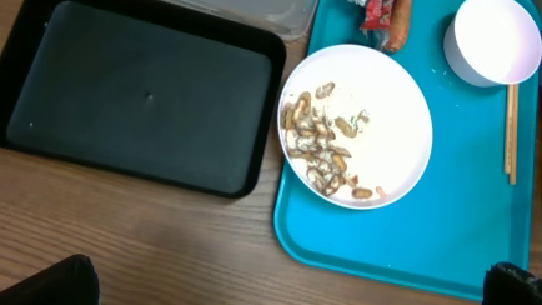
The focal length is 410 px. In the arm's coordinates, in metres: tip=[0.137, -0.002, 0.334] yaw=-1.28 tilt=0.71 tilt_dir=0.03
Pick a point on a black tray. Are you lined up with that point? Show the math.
Black tray: at (134, 84)
Spot straight below the gripper: (220, 239)
Error right in the image ≈ -0.100 m
Error up in the image ≈ 0.164 m
Image right, in the arm's axes = (cos(yaw), sin(yaw)) = (cos(-1.28), sin(-1.28)) = (0.287, -0.958)
Image up, in the arm's axes = (-sin(yaw), cos(yaw)) = (0.958, 0.287)
Move = error right · image right + error up · image up = -0.100 · (0.287, -0.958) + 0.164 · (0.958, 0.287) = (0.128, 0.143) m
Target = tip + move = (0.137, -0.002) + (0.128, 0.143) = (0.265, 0.141) m
Distance to move = √(0.128² + 0.143²) = 0.192 m
Lined up (within 0.02 m)? 0.192 ≥ 0.02, so no
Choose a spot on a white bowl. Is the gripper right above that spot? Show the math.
White bowl: at (375, 84)
Spot straight below the gripper: (220, 239)
Error right in the image ≈ 0.170 m
Error up in the image ≈ 0.178 m
Image right, in the arm's axes = (cos(yaw), sin(yaw)) = (cos(-1.28), sin(-1.28)) = (0.287, -0.958)
Image up, in the arm's axes = (-sin(yaw), cos(yaw)) = (0.958, 0.287)
Move = error right · image right + error up · image up = 0.170 · (0.287, -0.958) + 0.178 · (0.958, 0.287) = (0.219, -0.112) m
Target = tip + move = (0.137, -0.002) + (0.219, -0.112) = (0.356, -0.114) m
Distance to move = √(0.219² + (-0.112)²) = 0.246 m
Lined up (within 0.02 m)? 0.246 ≥ 0.02, so no
